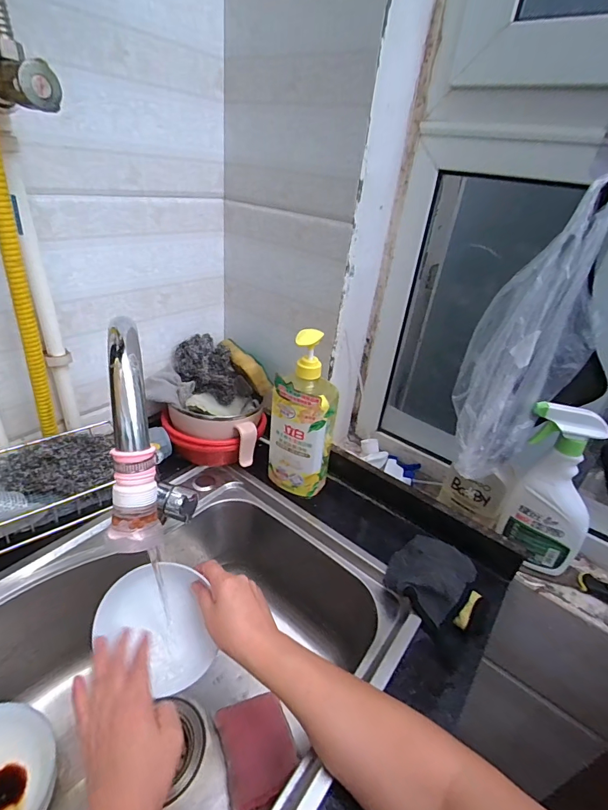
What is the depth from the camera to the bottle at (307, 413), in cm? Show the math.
Edges: (315, 328), (291, 495)
True size across the line of sight ~ 25.3 cm
Size in the image = sqrt((315 - 291)**2 + (495 - 328)**2) = 169 px
Focal length ~ 390 px
Depth = focal length * true size / size in the image = 390 * 25.3 / 169 = 58.4 cm
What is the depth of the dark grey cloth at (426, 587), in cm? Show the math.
Edges: (392, 555), (461, 610)
True size across the line of sight ~ 11.7 cm
Size in the image = sqrt((461 - 392)**2 + (610 - 555)**2) = 88 px
Depth = focal length * true size / size in the image = 390 * 11.7 / 88 = 51.9 cm
